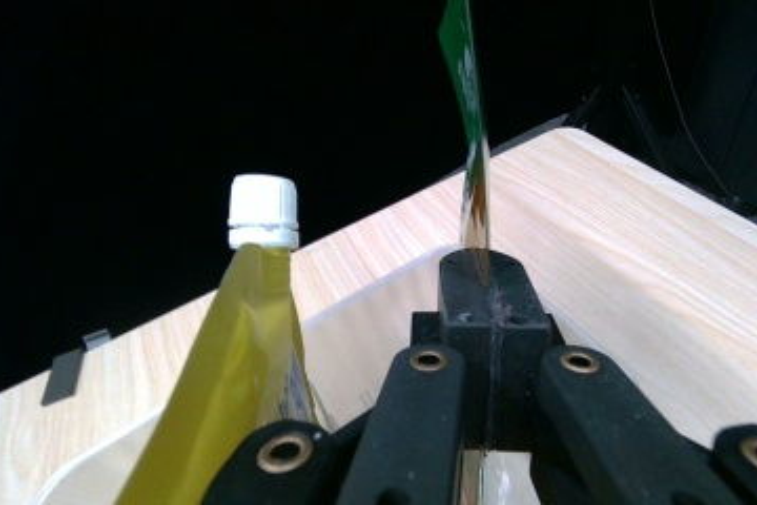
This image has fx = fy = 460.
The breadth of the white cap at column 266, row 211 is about 19mm.
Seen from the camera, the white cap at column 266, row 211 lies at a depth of 134mm.
